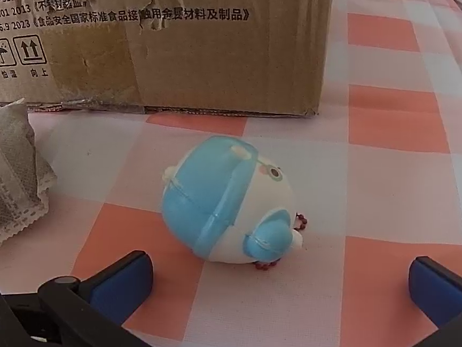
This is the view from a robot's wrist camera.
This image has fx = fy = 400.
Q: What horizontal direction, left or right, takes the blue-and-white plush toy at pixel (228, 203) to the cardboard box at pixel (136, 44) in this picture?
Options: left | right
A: left
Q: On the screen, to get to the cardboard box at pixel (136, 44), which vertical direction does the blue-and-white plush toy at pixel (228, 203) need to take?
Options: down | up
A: up
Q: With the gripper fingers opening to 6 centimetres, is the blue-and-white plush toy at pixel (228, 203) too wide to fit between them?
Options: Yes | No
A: No
